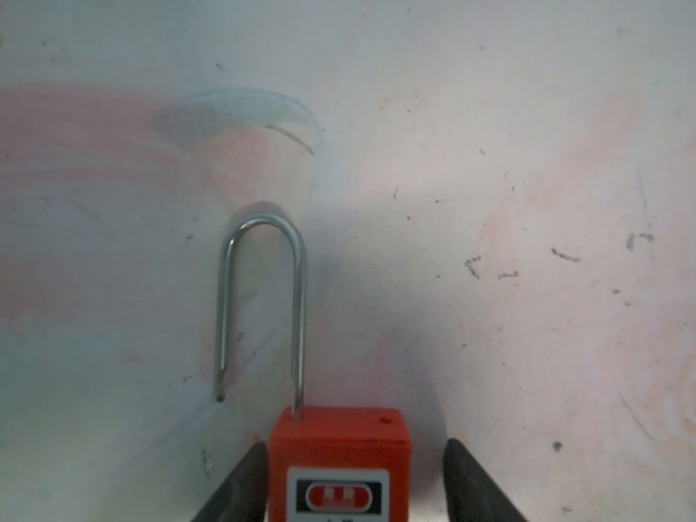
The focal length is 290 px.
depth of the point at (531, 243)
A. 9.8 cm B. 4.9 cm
A. 9.8 cm
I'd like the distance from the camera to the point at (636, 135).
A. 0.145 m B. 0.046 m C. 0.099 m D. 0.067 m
C. 0.099 m
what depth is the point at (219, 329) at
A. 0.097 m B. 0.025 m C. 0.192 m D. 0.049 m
A. 0.097 m
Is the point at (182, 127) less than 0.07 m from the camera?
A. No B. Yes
A. No
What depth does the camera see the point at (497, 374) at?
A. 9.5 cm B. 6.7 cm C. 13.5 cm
A. 9.5 cm
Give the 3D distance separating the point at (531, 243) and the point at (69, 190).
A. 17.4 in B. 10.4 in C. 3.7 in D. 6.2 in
D. 6.2 in
